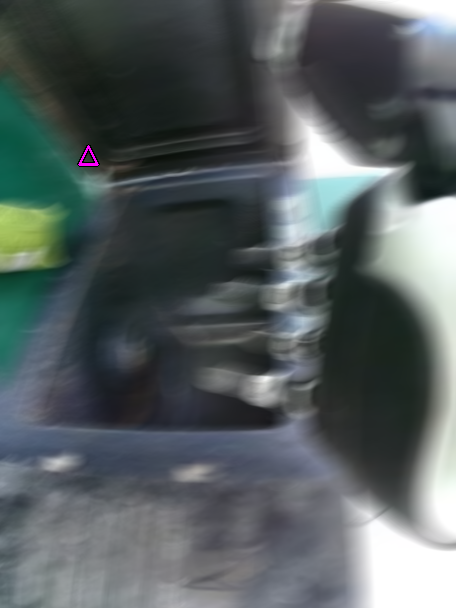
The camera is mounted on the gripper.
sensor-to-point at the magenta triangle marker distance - 32.0 centimeters.
